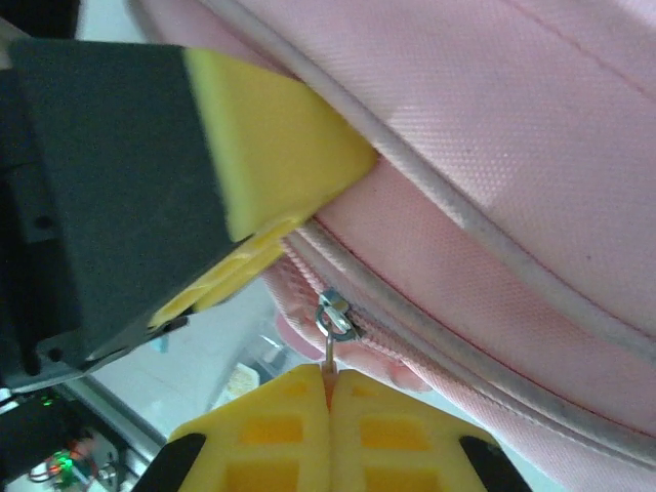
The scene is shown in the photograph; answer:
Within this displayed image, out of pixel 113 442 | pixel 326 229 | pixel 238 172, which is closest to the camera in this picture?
pixel 238 172

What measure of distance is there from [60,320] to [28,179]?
0.095 ft

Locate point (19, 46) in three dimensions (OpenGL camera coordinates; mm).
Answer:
(-54, 35, -71)

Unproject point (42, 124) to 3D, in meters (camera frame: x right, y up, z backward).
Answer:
(-0.050, 0.021, -0.070)

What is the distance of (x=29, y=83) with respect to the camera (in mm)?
71

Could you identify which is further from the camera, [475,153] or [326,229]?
[326,229]

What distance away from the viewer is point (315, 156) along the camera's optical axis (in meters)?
0.079

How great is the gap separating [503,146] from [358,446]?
0.186 feet

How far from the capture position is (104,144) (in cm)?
7.0

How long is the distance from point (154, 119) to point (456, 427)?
7.3 cm

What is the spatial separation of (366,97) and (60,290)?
0.242 ft

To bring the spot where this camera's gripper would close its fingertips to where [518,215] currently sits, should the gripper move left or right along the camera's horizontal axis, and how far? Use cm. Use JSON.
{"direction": "right", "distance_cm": 3.4}

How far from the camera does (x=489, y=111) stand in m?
0.072

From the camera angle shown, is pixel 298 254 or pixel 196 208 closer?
pixel 196 208

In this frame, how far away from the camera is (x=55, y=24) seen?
0.117m

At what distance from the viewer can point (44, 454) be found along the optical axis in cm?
38.6

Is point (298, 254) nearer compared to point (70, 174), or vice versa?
point (70, 174)

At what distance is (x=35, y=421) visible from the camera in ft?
1.254

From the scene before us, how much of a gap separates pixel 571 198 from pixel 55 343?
0.100m

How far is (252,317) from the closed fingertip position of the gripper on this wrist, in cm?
16.3

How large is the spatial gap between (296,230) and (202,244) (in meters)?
0.030

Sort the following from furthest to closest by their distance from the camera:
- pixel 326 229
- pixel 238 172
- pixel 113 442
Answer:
pixel 113 442 → pixel 326 229 → pixel 238 172

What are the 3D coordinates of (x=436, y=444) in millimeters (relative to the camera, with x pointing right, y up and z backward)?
(17, -31, -62)

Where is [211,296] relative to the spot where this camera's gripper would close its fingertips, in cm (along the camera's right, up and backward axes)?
(-3.0, 2.1, -0.8)

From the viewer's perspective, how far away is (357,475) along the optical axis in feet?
0.179

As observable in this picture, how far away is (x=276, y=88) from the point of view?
7.6 cm

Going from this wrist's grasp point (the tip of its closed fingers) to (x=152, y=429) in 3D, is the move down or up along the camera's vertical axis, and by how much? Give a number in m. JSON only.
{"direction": "down", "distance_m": 0.125}
